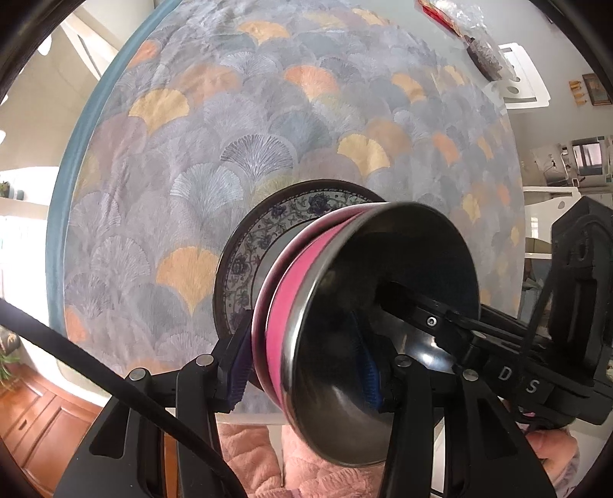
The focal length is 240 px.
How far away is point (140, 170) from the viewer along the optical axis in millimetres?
138

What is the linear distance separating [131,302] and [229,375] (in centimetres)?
12.4

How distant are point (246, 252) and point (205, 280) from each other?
41 millimetres

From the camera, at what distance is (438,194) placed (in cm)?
23.4

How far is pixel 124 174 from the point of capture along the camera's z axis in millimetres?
134

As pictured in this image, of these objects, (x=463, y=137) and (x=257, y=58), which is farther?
(x=463, y=137)

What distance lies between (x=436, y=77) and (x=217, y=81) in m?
0.322

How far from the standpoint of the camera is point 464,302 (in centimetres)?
11.8

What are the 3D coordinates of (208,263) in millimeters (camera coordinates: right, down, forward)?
(-67, 4, 159)

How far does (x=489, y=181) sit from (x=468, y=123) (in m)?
0.102

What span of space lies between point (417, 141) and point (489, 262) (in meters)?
0.219

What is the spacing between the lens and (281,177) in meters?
0.174

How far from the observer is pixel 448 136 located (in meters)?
0.245

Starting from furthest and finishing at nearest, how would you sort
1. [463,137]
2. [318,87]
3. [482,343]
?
[463,137] > [318,87] > [482,343]

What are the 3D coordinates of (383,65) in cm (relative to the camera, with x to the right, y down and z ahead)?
(9.9, -23.8, 20.8)

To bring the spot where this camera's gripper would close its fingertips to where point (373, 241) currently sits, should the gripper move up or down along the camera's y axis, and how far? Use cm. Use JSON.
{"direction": "up", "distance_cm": 4.3}

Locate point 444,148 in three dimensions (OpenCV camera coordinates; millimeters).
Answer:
(183, -140, 242)

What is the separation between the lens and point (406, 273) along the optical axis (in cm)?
13.6

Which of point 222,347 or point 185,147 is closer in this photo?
point 222,347

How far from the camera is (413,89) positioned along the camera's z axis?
0.732 ft

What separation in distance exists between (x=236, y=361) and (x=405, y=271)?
109mm

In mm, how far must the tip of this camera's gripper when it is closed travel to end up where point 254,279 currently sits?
42

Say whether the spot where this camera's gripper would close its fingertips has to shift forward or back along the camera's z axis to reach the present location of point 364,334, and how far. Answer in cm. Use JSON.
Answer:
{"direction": "back", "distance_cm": 3.3}

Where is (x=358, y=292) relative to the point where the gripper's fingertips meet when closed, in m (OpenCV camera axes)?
(0.033, -0.014, 0.003)

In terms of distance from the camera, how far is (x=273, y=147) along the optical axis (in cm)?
17.1

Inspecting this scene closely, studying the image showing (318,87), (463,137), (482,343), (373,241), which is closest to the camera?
(482,343)
